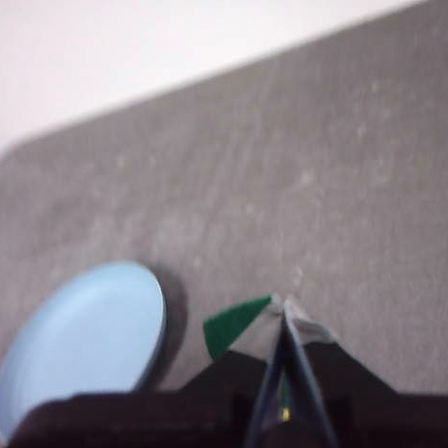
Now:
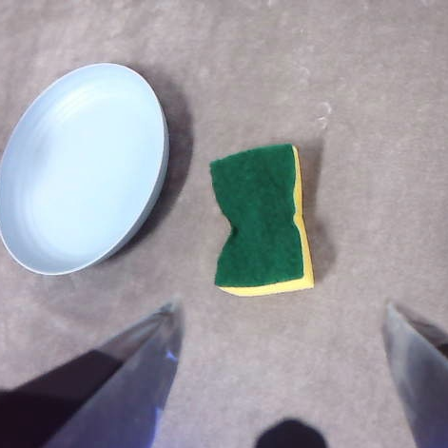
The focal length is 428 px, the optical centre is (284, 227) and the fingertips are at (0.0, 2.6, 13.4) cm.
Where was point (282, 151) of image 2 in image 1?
[264, 301]
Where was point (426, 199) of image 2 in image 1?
[389, 328]
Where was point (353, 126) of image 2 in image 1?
[321, 282]
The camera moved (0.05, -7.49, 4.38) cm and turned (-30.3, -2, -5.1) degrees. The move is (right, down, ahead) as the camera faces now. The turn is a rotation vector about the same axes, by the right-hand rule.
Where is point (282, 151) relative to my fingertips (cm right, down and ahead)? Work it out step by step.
Same point in image 1: (264, 301)
Lens distortion: small
With the camera's turn undone = (264, 301) rotated by (30.3, 2, 5.1) degrees = (282, 66)
Disparity in y = 66 - 151 = -85 px
Pixels from centre = 66 - 227 = -161 px
Depth = (focal length × move down - pixels from centre × move ahead) / disparity = (428 × (-7.49) - (-161) × 4.38) / (-85) = (-3205.72 - (-705.18)) / (-85) = -2500.54 / (-85) = 29.4 cm
Right of the camera = (x - centre x) × depth / focal length = (282 - 284) × 29.4 / 428 = -0.1 cm
Down from the camera = (y - centre y) × depth / focal length = (151 - 227) × 29.4 / 428 = -5.2 cm
Offset = (right, down, depth) - fingertips = (-0.1, -5.2, 29.4) - (0.0, 2.6, 13.4) = (-0.1, -7.8, 16.0) cm
Would the fingertips close on that exact spot? no
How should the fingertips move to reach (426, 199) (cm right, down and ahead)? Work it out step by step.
Same point in image 1: (389, 328)
Lens distortion: small
With the camera's turn undone = (389, 328) rotated by (30.3, 2, 5.1) degrees = (407, 106)
Disparity in y = 106 - 199 = -93 px
Pixels from centre = 106 - 227 = -121 px
Depth = (focal length × move down - pixels from centre × move ahead) / disparity = (428 × (-7.49) - (-121) × 4.38) / (-93) = (-3205.72 - (-529.98)) / (-93) = -2675.74 / (-93) = 28.8 cm
Right of the camera = (x - centre x) × depth / focal length = (426 - 284) × 28.8 / 428 = 9.6 cm
Down from the camera = (y - centre y) × depth / focal length = (199 - 227) × 28.8 / 428 = -1.9 cm
Offset = (right, down, depth) - fingertips = (9.6, -1.9, 28.8) - (0.0, 2.6, 13.4) = (9.6, -4.5, 15.4) cm
Would the fingertips close on that exact spot? no
